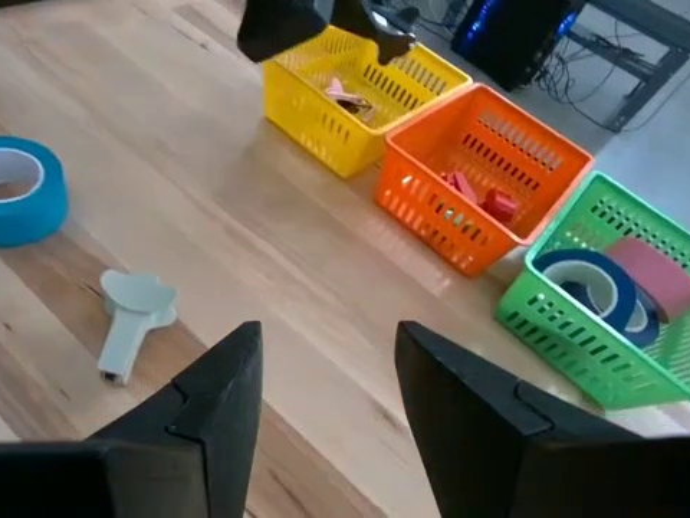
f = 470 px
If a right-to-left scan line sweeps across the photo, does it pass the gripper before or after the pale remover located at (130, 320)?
before
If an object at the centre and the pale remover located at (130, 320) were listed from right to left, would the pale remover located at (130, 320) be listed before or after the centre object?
after
